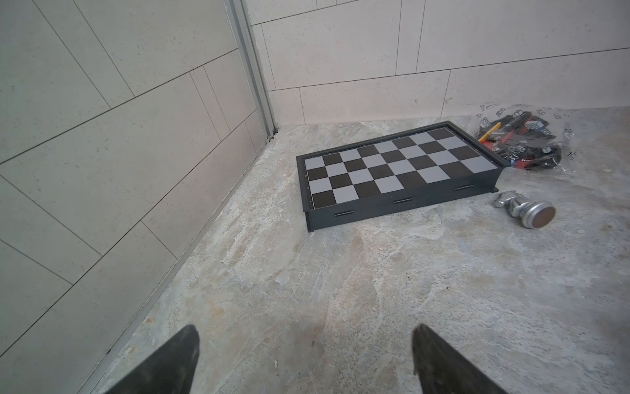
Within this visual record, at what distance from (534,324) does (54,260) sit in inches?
18.22

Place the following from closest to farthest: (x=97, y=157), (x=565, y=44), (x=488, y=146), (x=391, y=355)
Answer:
(x=391, y=355)
(x=97, y=157)
(x=488, y=146)
(x=565, y=44)

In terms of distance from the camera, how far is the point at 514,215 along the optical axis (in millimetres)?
244

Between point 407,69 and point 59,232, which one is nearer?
point 59,232

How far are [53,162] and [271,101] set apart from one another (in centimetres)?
42.9

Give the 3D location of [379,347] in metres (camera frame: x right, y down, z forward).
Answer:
(0.065, 0.111, 0.189)

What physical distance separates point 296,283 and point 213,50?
430 mm

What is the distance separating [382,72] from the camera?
0.452 m

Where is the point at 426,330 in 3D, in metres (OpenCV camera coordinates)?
(0.048, 0.044, 0.086)

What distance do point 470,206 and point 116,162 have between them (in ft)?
1.488

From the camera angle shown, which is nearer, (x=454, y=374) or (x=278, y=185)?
(x=454, y=374)

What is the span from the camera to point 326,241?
278 millimetres

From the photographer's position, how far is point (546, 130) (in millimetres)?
296

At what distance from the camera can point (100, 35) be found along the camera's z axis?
0.263 metres

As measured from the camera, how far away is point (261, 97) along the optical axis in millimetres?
537

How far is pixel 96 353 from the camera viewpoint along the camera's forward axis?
0.271 metres

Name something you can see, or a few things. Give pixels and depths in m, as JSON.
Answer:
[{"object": "folded chessboard case", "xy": [399, 174], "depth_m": 0.283}]

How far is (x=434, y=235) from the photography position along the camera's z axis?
0.255 m
